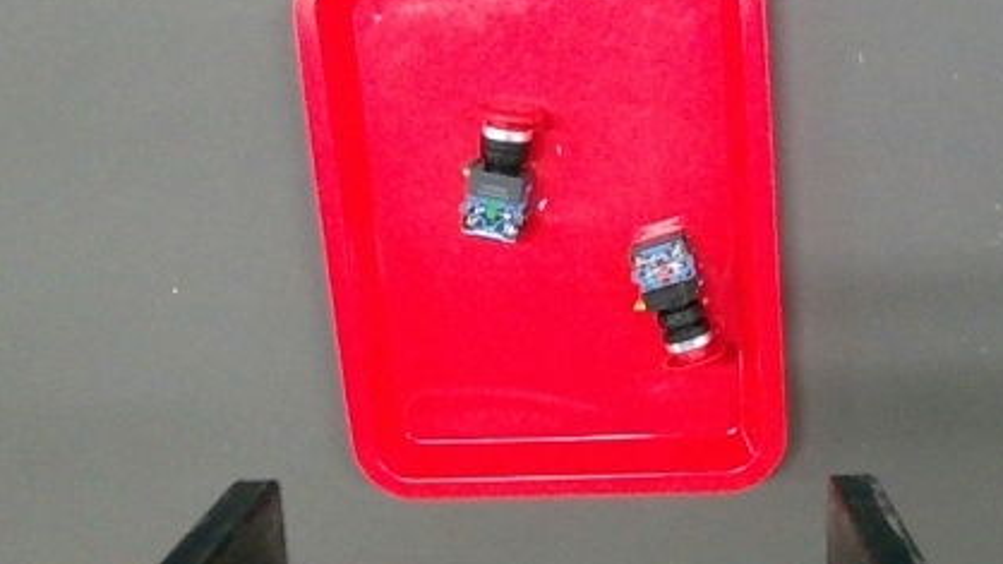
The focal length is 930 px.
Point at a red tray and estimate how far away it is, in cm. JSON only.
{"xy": [502, 368], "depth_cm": 58.1}
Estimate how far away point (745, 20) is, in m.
0.506
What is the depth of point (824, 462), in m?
0.573
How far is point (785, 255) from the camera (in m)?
0.552
